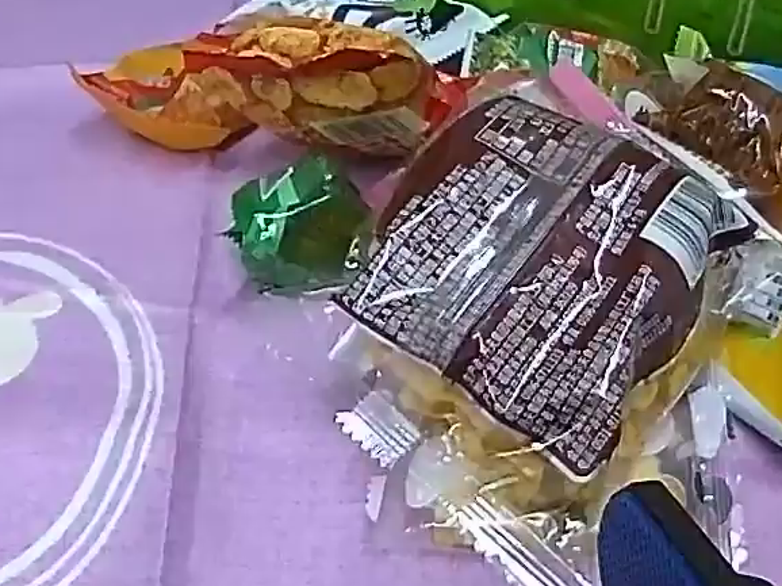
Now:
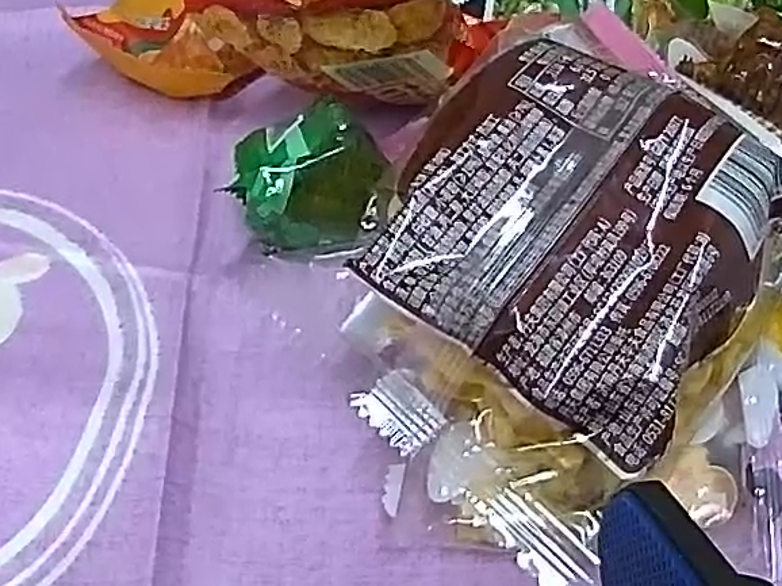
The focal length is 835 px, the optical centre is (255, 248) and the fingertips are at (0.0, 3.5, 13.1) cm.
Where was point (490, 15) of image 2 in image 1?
[466, 72]
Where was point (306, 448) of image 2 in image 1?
[299, 464]
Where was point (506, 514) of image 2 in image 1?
[477, 519]
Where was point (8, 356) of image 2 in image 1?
[27, 384]
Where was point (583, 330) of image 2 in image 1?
[539, 352]
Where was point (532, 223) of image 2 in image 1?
[494, 260]
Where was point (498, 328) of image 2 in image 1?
[463, 351]
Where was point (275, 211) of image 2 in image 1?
[269, 253]
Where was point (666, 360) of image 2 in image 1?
[612, 377]
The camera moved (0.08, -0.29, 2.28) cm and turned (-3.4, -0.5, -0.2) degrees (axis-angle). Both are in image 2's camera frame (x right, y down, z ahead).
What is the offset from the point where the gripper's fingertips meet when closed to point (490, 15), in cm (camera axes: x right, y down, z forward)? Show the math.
Match in image 1: (466, 72)
Lens distortion: too large to triangulate
Estimated depth ≈ 27.4 cm
Right of the camera ≈ 8.2 cm
Down from the camera ≈ -8.1 cm
Offset = (right, down, depth) − fingertips = (8.2, -8.1, 27.4) − (0.0, 3.5, 13.1) = (8.2, -11.6, 14.3) cm
Is that point where the fingertips would close? no
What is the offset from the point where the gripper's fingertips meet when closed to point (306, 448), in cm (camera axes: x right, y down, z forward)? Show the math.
Match in image 1: (299, 464)
Lens distortion: small
Without the rotation = (299, 464) rotated by (3.4, 0.5, 0.2) degrees = (305, 412)
Disparity in y = 412 − 448 = -36 px
Pixels from centre = 412 − 248 = 164 px
Depth = (focal length × move down − pixels from centre × move ahead) / disparity = (835 × (-0.29) − 164 × 2.28) / (-36) = (-242.15 − 373.92) / (-36) = -616.07 / (-36) = 17.1 cm
Right of the camera = (x − centre x) × depth / focal length = (306 − 255) × 17.1 / 835 = 1.0 cm
Down from the camera = (y − centre y) × depth / focal length = (448 − 248) × 17.1 / 835 = 4.1 cm
Offset = (right, down, depth) − fingertips = (1.0, 4.1, 17.1) − (0.0, 3.5, 13.1) = (1.0, 0.6, 4.0) cm
Is that point where the fingertips would close? no
